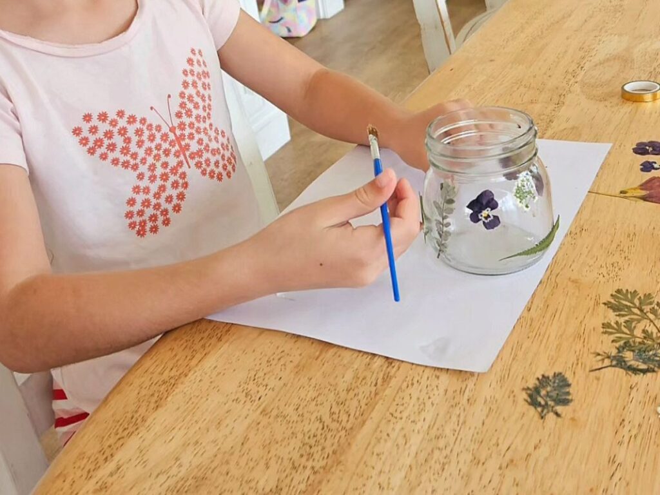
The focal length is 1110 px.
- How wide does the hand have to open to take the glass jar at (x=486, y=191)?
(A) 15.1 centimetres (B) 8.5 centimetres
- B
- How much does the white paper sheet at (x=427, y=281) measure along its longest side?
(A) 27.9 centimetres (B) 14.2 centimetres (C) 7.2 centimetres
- A
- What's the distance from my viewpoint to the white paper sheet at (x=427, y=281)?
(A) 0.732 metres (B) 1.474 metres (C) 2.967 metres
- A
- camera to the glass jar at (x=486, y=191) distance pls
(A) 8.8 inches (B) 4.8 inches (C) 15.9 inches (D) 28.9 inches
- D
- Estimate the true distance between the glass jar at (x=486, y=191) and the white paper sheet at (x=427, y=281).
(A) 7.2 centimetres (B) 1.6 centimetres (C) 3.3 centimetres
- A
